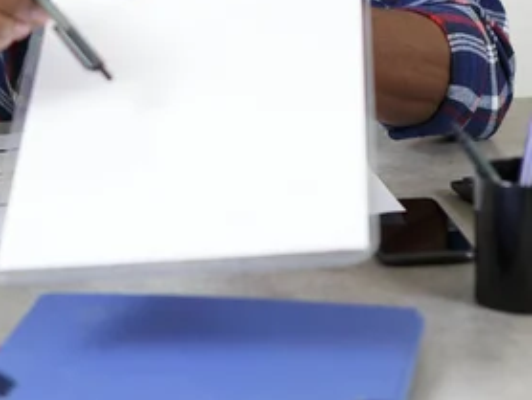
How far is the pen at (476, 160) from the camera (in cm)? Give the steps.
Edges: (459, 129), (496, 185)
True size parallel to the image plane ≈ 3.9 cm
Apparent size = sqrt((496 - 459)^2 + (185 - 129)^2) = 67 px
Focal length ≈ 2270 px
Distance = focal length * true size / apparent size = 2270 * 3.9 / 67 = 132.1 cm
